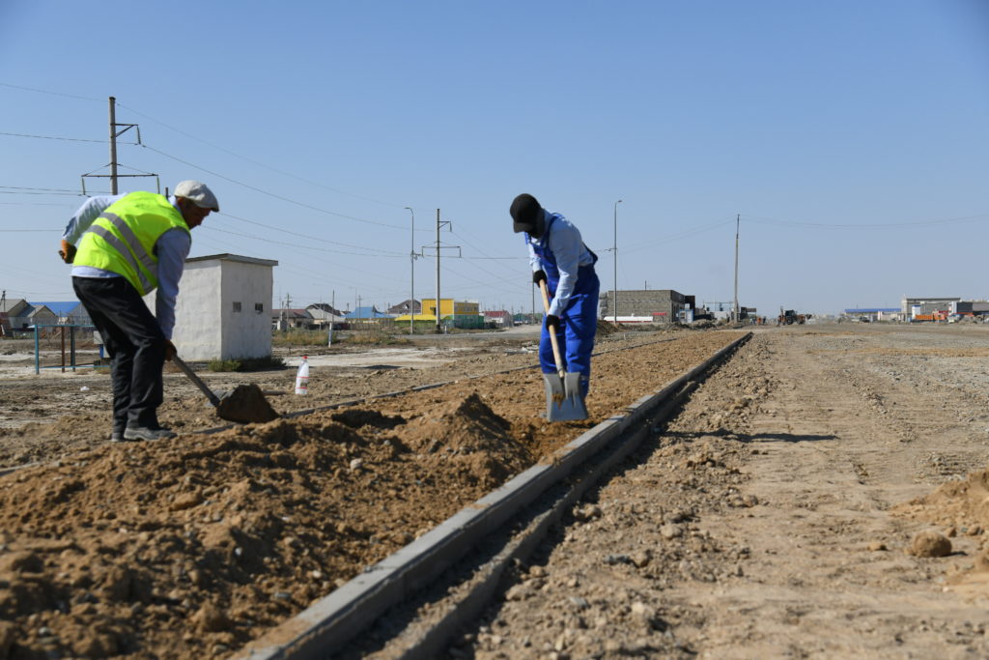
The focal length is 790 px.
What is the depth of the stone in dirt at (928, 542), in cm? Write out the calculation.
Opposite edges: (909, 544), (952, 544)
Real size ≈ 19.8 cm
Apparent size = 952 - 909 = 43 px
Distance from the camera = focal length × real size / apparent size = 790 × 19.8 / 43 = 363.8 cm
